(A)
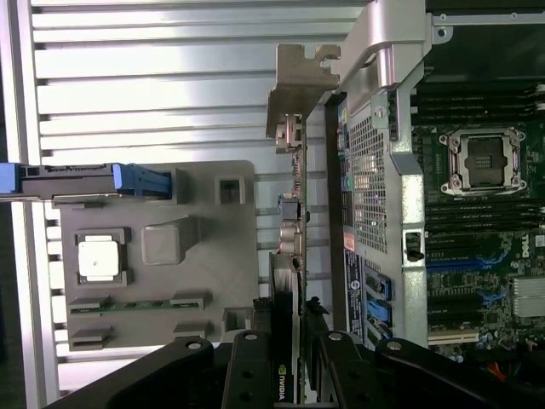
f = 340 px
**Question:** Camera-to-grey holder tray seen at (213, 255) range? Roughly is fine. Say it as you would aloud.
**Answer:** thirty-eight centimetres

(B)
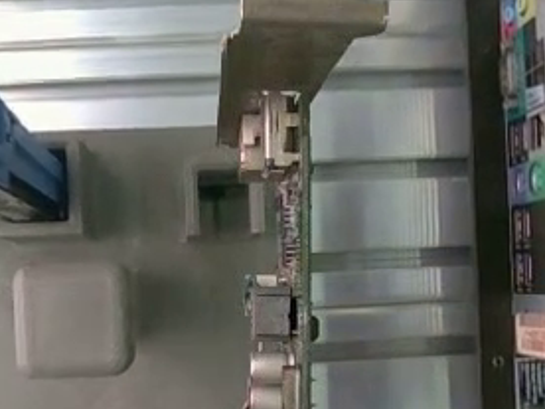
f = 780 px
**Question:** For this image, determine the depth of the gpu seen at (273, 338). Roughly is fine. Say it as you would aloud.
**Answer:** fifteen centimetres

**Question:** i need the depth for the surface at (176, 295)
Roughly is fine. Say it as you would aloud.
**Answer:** thirty-three centimetres

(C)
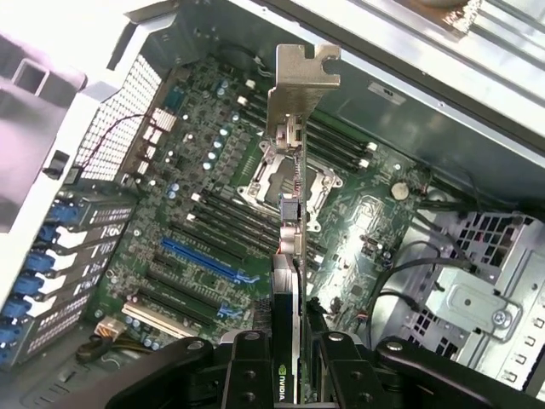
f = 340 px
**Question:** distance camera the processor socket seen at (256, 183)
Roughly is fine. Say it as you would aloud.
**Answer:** thirty-seven centimetres

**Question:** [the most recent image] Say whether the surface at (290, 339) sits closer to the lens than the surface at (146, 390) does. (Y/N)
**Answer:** N

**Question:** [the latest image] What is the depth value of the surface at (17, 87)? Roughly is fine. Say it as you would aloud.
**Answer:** thirty-four centimetres

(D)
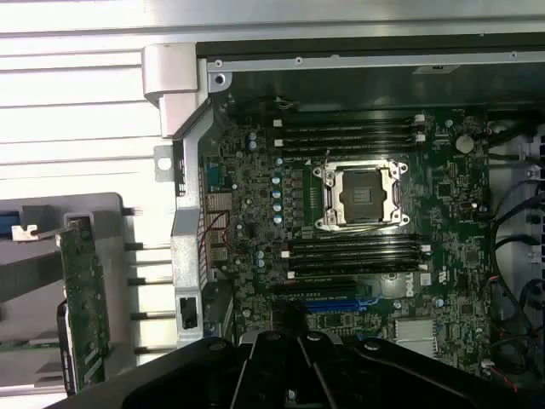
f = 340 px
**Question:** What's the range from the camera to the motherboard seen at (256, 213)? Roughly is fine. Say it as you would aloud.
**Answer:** thirty-six centimetres

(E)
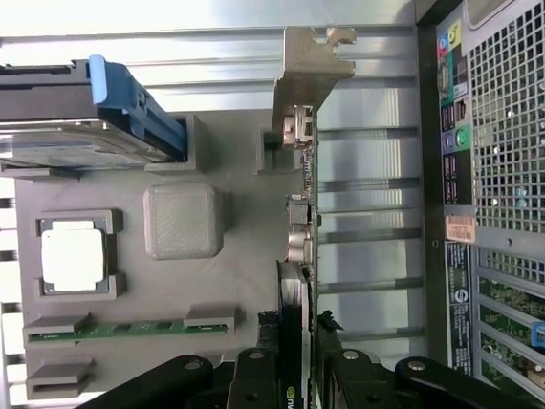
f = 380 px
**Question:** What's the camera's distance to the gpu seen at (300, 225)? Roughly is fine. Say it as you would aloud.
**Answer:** fifteen centimetres

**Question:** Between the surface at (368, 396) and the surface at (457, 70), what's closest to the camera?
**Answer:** the surface at (368, 396)

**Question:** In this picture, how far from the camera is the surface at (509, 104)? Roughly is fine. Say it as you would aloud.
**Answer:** twenty centimetres

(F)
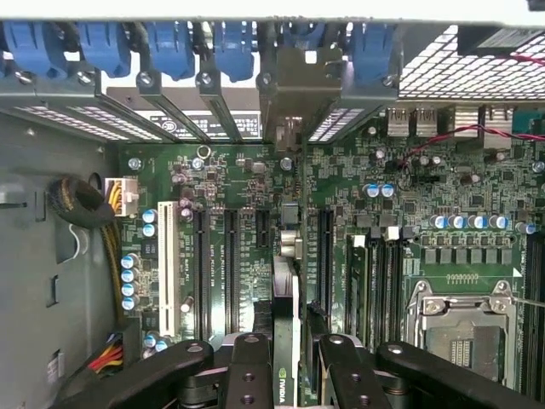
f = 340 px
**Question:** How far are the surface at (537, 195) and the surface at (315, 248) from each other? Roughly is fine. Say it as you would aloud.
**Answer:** sixteen centimetres

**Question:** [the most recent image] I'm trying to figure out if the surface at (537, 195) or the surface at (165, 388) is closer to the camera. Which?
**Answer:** the surface at (165, 388)

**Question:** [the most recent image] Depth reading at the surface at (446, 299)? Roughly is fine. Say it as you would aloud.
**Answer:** twenty-two centimetres

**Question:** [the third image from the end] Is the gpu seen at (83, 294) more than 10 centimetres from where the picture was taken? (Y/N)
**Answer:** Y

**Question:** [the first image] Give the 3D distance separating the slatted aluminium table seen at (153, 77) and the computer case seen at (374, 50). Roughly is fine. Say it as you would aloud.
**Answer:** twenty-six centimetres

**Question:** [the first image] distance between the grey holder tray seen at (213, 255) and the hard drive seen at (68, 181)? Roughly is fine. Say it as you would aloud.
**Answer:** nineteen centimetres

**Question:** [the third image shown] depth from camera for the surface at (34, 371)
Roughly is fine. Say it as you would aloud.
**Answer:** twenty-eight centimetres

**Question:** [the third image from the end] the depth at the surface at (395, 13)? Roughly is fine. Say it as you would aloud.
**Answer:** thirty-seven centimetres

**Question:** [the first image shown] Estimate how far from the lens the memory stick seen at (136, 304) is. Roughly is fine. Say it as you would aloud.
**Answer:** thirty-seven centimetres

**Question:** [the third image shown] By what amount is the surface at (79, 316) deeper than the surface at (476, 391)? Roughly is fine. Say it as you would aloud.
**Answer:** twenty-eight centimetres

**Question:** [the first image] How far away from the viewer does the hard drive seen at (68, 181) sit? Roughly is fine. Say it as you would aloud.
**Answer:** twenty-three centimetres

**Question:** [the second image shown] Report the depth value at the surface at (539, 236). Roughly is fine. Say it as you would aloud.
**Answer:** thirty-one centimetres

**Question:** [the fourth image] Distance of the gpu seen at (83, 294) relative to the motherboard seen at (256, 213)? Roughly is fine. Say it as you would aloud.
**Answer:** eighteen centimetres

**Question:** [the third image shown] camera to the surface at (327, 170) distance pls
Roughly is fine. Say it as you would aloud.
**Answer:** thirty-seven centimetres

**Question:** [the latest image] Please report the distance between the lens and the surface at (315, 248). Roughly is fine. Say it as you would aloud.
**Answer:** twenty-two centimetres

